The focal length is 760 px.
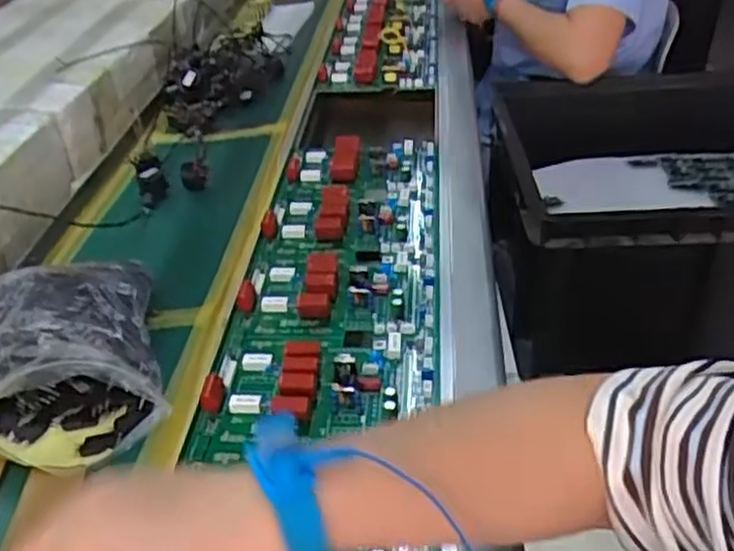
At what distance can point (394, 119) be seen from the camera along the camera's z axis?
1.21 meters

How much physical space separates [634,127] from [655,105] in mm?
61

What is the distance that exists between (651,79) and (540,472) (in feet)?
2.69

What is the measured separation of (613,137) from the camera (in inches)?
44.35

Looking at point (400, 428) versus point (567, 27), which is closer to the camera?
point (400, 428)

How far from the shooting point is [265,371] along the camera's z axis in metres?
0.58

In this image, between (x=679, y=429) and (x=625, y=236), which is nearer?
(x=679, y=429)

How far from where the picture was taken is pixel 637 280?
0.77 meters

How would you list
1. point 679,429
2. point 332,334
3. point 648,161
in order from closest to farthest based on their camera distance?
point 679,429, point 332,334, point 648,161

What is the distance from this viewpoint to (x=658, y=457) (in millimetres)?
344

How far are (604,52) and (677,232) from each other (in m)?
0.46

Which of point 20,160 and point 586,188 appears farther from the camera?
point 586,188

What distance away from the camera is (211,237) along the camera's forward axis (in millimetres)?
795

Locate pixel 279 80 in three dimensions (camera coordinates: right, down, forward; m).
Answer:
(-0.121, -0.270, 1.056)

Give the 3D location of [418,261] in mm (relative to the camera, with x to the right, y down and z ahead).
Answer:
(46, -13, 686)

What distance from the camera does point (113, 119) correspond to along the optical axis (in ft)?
3.31

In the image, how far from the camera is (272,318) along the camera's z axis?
0.64 meters

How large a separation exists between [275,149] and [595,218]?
0.36 m

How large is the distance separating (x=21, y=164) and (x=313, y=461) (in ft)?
1.99

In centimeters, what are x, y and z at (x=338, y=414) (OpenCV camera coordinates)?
(-2.1, 10.0, 54.6)

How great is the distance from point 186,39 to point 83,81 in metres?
0.24

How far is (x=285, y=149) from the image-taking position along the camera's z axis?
0.86 metres

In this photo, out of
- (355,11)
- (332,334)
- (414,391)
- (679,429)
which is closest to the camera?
(679,429)
